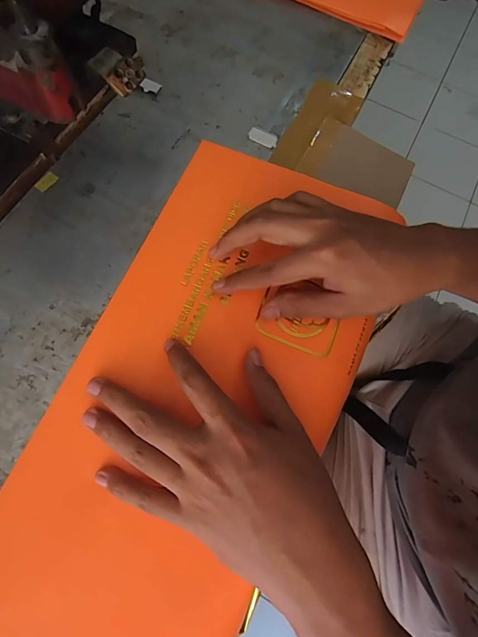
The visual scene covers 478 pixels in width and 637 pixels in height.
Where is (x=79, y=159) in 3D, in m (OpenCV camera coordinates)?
(-0.153, -0.154, 0.328)

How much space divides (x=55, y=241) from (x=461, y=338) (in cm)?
50.4

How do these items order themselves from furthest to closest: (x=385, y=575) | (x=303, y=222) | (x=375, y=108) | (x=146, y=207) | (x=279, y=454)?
1. (x=375, y=108)
2. (x=385, y=575)
3. (x=146, y=207)
4. (x=303, y=222)
5. (x=279, y=454)

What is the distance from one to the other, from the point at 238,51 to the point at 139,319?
32.9cm

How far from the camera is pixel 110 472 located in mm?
261

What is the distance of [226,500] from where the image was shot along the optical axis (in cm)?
22.4

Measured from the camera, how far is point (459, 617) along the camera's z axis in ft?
1.031

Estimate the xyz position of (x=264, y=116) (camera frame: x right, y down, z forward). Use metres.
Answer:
(0.027, -0.216, 0.357)

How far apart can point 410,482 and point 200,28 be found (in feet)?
1.819

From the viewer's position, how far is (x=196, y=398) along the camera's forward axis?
242mm

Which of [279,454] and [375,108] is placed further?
[375,108]

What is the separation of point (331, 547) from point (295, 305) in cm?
15.2

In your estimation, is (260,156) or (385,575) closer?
(260,156)

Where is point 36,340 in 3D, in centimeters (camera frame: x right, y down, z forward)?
(-15.8, 1.5, 28.5)

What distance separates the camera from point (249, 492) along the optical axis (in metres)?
0.222

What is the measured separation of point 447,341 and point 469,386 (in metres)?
0.157

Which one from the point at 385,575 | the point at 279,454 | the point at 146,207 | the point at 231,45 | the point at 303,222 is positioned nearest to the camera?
the point at 279,454

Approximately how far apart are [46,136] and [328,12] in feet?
1.278

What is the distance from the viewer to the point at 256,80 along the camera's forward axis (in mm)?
369

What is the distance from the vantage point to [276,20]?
0.393m

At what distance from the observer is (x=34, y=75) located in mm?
186

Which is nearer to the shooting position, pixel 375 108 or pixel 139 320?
pixel 139 320

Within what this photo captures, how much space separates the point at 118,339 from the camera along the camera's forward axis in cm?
28.3
